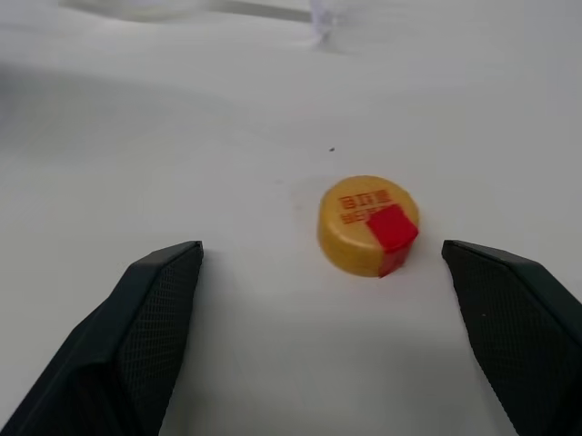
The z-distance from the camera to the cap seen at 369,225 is 96 millimetres.
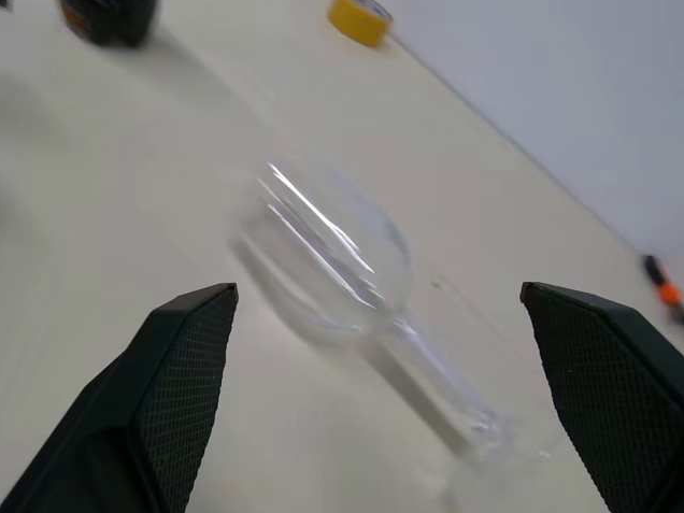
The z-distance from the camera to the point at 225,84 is 342 millimetres.
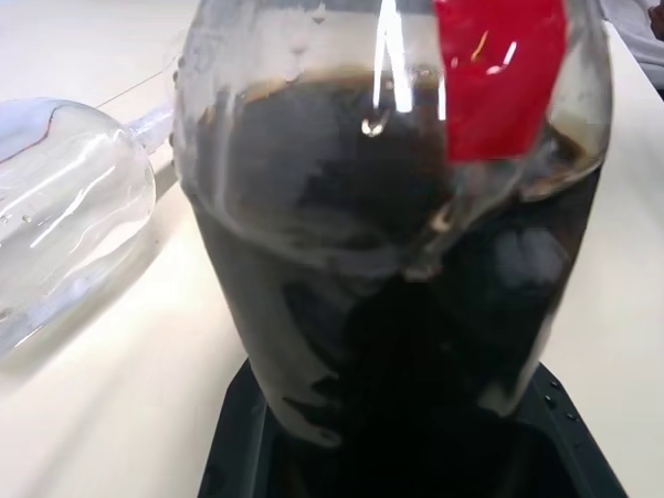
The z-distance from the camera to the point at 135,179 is 168 millimetres.
